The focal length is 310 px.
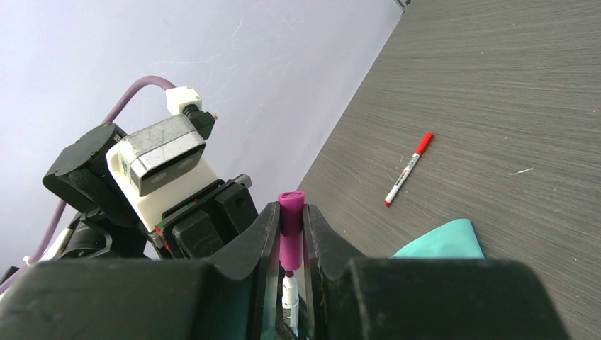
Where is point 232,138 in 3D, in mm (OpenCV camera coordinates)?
(-149, -82, 708)

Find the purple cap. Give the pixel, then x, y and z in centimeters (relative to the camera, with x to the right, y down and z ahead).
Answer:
(290, 229), at (-0.3, 2.6, 14.5)

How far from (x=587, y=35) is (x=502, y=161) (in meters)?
0.186

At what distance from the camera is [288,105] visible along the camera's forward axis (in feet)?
2.416

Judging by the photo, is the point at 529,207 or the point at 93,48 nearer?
the point at 529,207

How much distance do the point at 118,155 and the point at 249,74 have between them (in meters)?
0.547

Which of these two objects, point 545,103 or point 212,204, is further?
point 545,103

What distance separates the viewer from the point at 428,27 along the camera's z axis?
628 mm

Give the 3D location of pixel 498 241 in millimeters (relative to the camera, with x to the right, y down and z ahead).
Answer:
(240, 81, 361)

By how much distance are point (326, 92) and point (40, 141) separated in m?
0.604

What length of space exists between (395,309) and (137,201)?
0.190 m

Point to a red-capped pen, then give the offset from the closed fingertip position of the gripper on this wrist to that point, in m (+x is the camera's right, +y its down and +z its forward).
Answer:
(408,169), offset (0.186, -0.025, 0.352)

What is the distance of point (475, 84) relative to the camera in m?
0.480

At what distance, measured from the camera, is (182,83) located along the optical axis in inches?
24.85

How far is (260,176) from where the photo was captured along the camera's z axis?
766mm

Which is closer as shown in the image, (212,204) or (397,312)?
(397,312)

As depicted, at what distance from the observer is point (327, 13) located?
2.310 feet

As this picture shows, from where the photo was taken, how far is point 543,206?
33.9 cm

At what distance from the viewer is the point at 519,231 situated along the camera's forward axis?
348mm
